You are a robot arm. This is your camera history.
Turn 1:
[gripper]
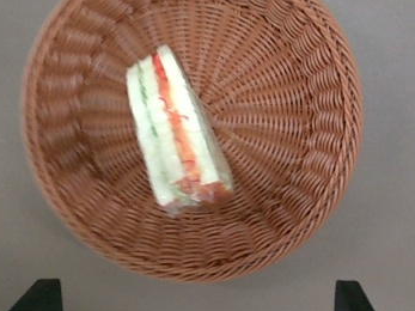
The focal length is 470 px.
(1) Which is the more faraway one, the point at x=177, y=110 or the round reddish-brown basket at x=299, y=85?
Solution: round reddish-brown basket at x=299, y=85
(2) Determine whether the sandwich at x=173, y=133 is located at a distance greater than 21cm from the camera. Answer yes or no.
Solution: Yes.
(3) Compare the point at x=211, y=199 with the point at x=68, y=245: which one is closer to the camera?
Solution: point at x=211, y=199
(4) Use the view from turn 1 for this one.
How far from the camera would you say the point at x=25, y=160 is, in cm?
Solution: 47.1
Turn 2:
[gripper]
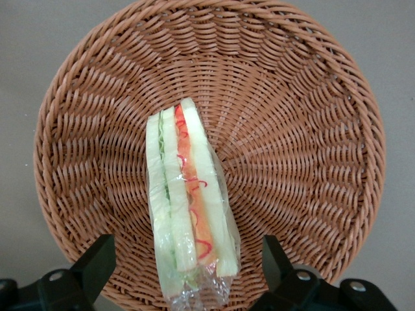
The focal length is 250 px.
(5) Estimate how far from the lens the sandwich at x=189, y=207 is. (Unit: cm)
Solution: 16.0
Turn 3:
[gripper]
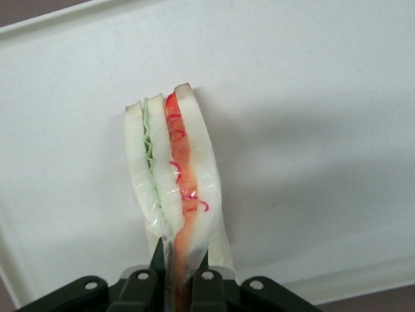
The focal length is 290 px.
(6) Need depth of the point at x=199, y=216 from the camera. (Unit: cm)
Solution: 13.9
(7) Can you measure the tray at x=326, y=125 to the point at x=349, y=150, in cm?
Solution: 2.7
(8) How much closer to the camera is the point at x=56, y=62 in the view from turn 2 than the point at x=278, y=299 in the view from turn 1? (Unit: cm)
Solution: 23.0
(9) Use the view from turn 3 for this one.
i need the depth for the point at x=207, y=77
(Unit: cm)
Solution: 21.3
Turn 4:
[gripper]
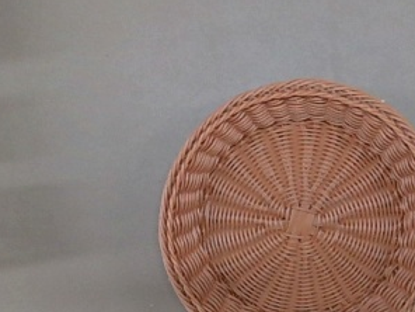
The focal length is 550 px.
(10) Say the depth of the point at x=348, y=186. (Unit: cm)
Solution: 57.6
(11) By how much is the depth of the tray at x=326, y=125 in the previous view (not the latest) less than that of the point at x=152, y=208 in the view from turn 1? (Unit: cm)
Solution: 23.6
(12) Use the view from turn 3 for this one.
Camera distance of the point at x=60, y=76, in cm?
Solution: 21.4
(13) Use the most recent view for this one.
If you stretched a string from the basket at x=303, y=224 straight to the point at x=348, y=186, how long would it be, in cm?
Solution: 6.3
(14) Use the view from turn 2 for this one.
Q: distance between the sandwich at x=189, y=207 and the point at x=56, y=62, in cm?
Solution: 21.0
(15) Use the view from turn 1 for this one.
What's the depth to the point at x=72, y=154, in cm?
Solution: 44.1
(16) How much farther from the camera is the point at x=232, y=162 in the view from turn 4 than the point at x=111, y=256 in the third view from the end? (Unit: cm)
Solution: 44.4
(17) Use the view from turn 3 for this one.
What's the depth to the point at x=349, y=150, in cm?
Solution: 22.5
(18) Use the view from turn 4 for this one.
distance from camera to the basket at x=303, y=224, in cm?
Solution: 58.0
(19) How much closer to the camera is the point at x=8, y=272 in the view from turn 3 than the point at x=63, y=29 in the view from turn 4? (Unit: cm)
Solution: 37.4
